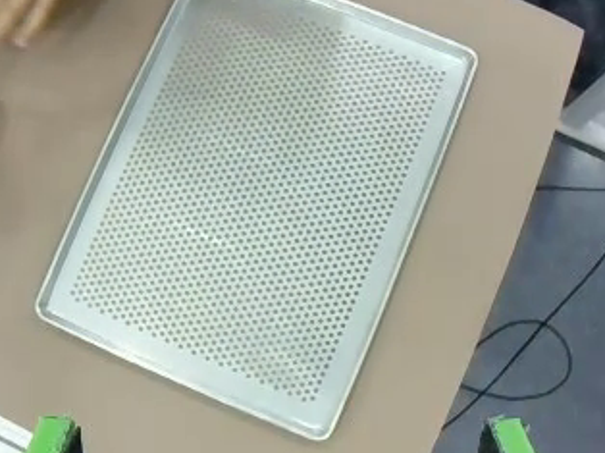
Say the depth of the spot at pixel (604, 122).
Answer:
I'd estimate 1582 millimetres.
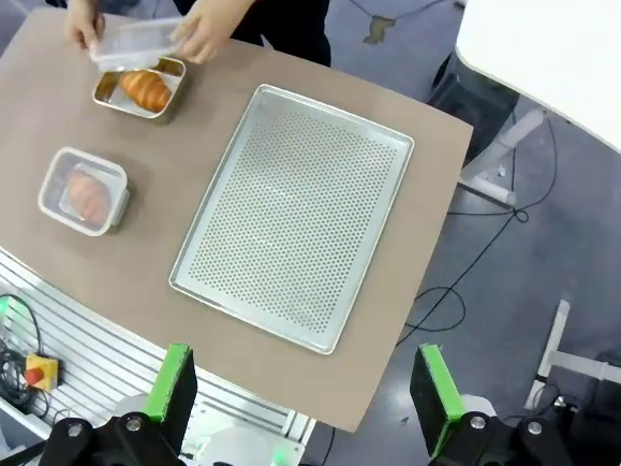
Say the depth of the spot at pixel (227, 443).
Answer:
I'd estimate 664 millimetres.
